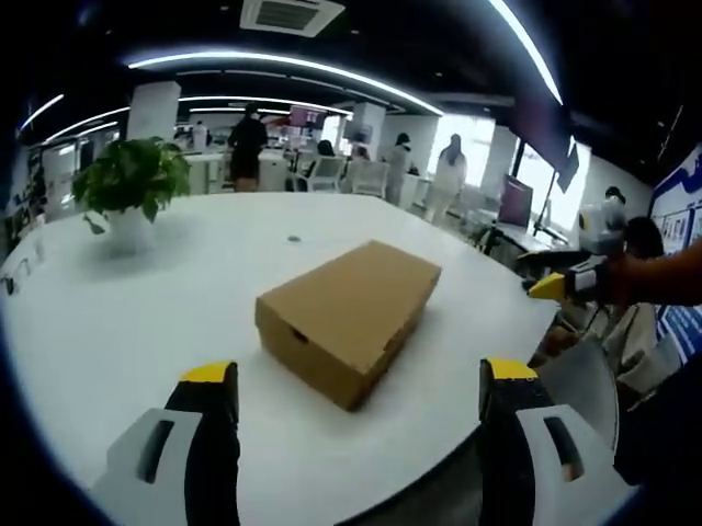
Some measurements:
[INFO] the spot at (x=321, y=103) camera distance (centimetres): 561.6
[INFO] the spot at (x=231, y=233) camera distance (centimetres): 59.2
[INFO] the spot at (x=206, y=204) camera distance (centimetres): 78.1
[INFO] the spot at (x=329, y=265) camera distance (centimetres): 35.7
[INFO] the spot at (x=344, y=190) camera distance (centimetres): 349.3
[INFO] the spot at (x=321, y=344) camera distance (centimetres): 21.7
